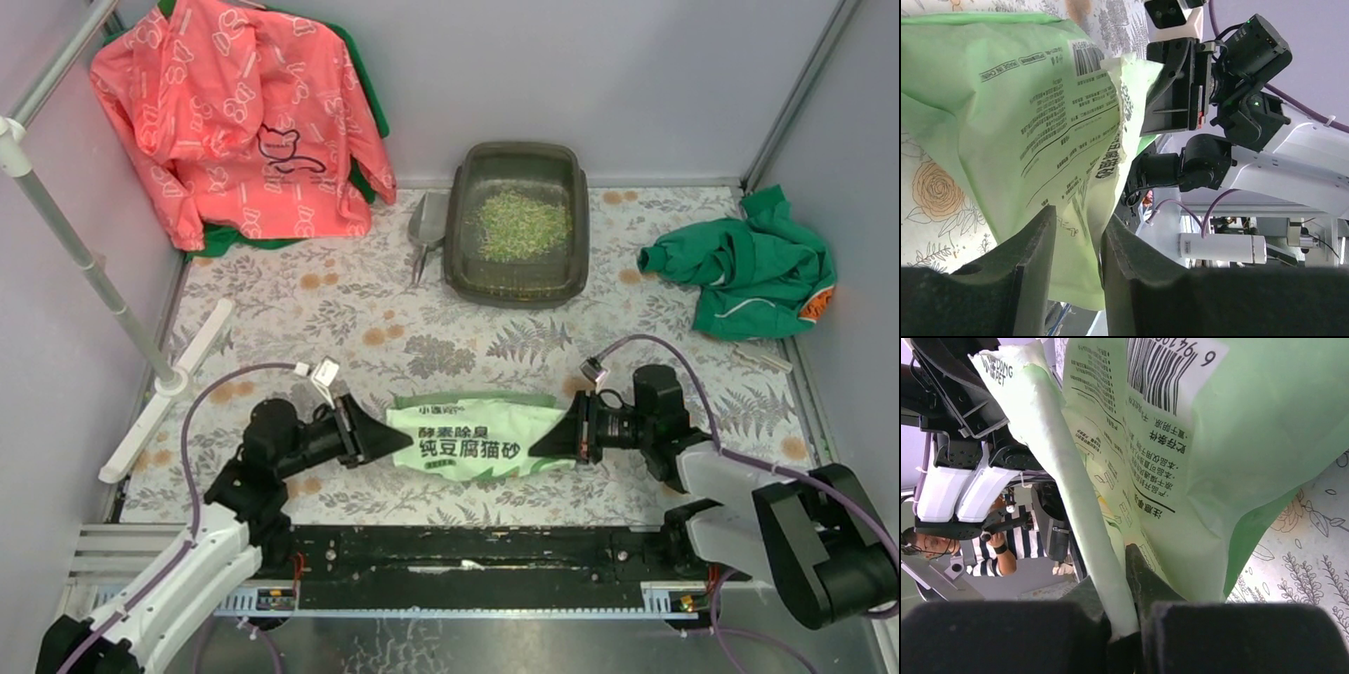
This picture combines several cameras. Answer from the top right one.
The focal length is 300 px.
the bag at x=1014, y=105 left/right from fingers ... left 3.4 centimetres
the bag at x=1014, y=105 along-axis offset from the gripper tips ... 5.1 centimetres
